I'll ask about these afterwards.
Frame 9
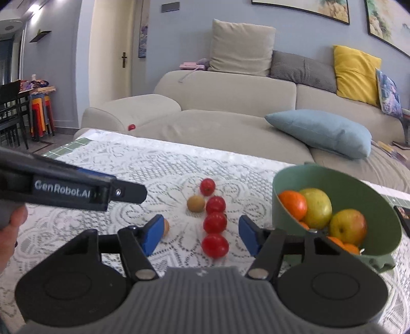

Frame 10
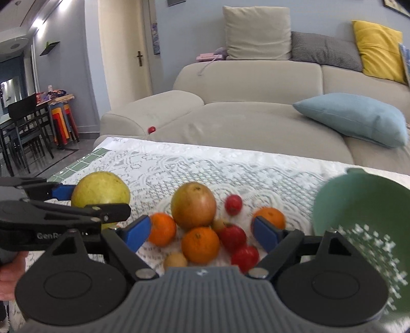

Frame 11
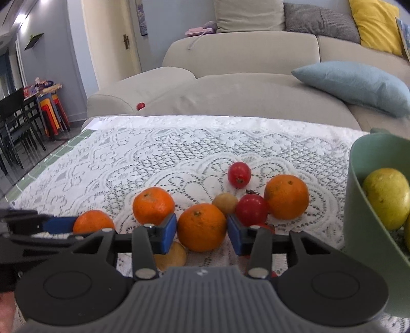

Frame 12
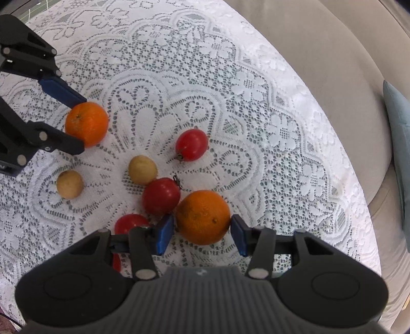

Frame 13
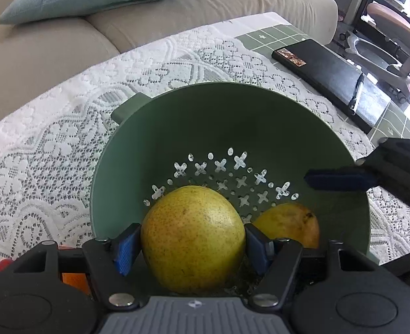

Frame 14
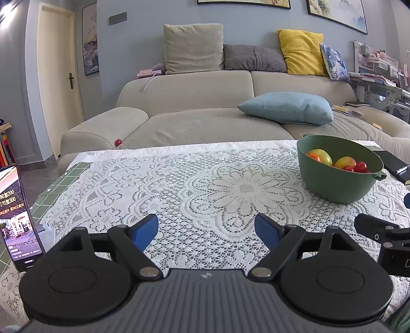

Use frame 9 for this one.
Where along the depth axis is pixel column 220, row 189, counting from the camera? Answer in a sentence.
From where the picture was taken, pixel column 220, row 189 is about 35.7 cm away.
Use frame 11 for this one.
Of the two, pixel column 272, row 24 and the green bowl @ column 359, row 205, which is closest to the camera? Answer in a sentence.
In the depth comparison of pixel column 272, row 24 and the green bowl @ column 359, row 205, the closer one is the green bowl @ column 359, row 205.
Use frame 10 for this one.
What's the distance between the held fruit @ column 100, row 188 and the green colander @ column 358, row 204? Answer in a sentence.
The Euclidean distance from the held fruit @ column 100, row 188 to the green colander @ column 358, row 204 measures 31.2 cm.
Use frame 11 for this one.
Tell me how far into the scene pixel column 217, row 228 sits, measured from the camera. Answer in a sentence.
In camera coordinates, pixel column 217, row 228 has a depth of 13.5 cm.
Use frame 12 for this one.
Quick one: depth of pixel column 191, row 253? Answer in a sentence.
The z-distance from the camera to pixel column 191, row 253 is 17.4 cm.
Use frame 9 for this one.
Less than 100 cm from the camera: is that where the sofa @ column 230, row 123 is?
yes
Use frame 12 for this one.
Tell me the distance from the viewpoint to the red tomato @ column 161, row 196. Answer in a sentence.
The distance from the camera to the red tomato @ column 161, row 196 is 15.4 cm.
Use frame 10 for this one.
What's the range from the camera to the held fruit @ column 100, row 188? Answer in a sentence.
The depth of the held fruit @ column 100, row 188 is 16.9 cm.
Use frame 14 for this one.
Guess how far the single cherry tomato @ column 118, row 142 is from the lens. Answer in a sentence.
The z-distance from the camera to the single cherry tomato @ column 118, row 142 is 76.4 cm.
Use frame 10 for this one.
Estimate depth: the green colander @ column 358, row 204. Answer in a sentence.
The z-distance from the camera to the green colander @ column 358, row 204 is 19.2 cm.
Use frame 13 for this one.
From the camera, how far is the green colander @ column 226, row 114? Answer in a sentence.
Seen from the camera, the green colander @ column 226, row 114 lies at a depth of 21.8 cm.
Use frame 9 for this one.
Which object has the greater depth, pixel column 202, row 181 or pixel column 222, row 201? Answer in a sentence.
Out of pixel column 202, row 181 and pixel column 222, row 201, the one further from the camera is pixel column 202, row 181.
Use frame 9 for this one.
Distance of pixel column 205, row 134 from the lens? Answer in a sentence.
The camera depth at pixel column 205, row 134 is 66.6 cm.
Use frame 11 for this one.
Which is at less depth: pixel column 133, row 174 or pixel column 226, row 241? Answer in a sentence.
Comparing pixel column 133, row 174 with pixel column 226, row 241, the nearer to the camera is pixel column 226, row 241.
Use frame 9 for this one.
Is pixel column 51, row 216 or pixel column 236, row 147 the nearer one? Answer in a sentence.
Out of pixel column 51, row 216 and pixel column 236, row 147, closest to the camera is pixel column 51, row 216.
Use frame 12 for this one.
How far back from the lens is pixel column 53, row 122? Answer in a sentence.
The depth of pixel column 53, row 122 is 16.3 cm.
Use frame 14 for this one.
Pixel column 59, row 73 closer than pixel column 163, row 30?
no
